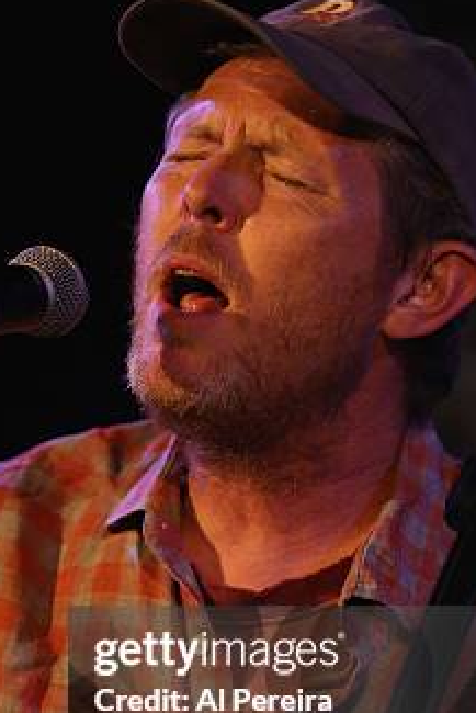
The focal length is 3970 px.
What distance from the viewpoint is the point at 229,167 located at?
6736 mm

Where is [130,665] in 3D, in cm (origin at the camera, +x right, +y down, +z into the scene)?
(-18, 51, 653)

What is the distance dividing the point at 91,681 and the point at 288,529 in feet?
1.69

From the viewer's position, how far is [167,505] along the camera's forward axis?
6975mm

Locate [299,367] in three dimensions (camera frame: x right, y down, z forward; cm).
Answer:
(10, 2, 676)

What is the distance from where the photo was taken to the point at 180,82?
7310 millimetres

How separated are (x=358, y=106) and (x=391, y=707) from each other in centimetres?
110

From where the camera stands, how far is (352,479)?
6.91 meters

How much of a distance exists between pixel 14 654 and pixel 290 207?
89 cm

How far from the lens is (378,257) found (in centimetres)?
696

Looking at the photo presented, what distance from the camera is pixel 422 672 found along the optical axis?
243 inches

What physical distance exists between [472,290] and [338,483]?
524 millimetres

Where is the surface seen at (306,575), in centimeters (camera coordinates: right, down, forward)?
(12, 37, 675)

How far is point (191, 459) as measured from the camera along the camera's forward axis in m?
6.96

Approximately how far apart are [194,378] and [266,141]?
461mm

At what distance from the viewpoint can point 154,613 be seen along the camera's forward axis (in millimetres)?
6655

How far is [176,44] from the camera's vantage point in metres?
7.13

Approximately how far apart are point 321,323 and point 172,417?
307mm
